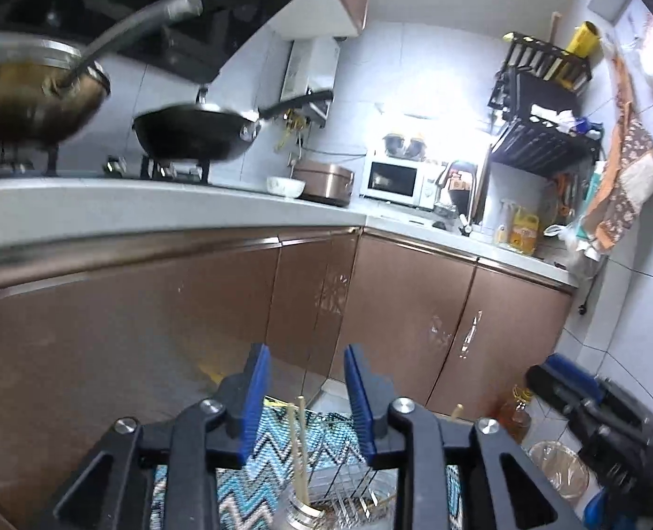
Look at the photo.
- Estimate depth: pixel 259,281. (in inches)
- 18.9 inches
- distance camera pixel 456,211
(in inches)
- 53.4 inches
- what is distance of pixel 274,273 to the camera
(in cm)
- 52.3 centimetres
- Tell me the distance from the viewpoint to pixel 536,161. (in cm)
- 106.7 centimetres
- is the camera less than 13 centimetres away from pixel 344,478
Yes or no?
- No
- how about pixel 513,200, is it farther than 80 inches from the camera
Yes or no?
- No
